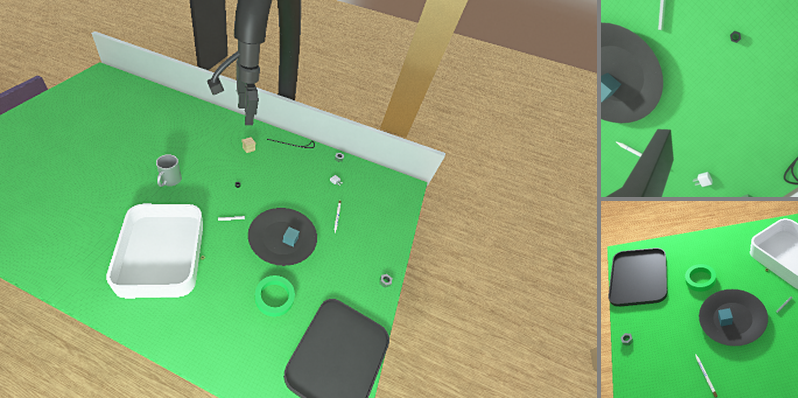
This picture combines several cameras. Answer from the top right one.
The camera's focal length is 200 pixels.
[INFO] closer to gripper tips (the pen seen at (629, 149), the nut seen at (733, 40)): The nut.
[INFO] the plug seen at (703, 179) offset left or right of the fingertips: 5 cm to the left.
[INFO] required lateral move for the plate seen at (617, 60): Left.
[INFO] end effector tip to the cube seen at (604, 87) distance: 36 cm.
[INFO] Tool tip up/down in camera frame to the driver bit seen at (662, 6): Up.
